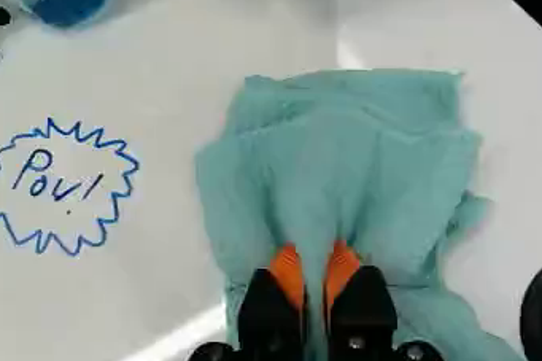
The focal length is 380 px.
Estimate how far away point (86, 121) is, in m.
0.261
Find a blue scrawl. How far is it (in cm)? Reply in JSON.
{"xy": [38, 236], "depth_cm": 23.7}
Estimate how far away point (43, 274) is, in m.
0.228
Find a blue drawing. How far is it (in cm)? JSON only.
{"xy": [58, 183], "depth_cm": 24.7}
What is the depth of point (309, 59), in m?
0.257
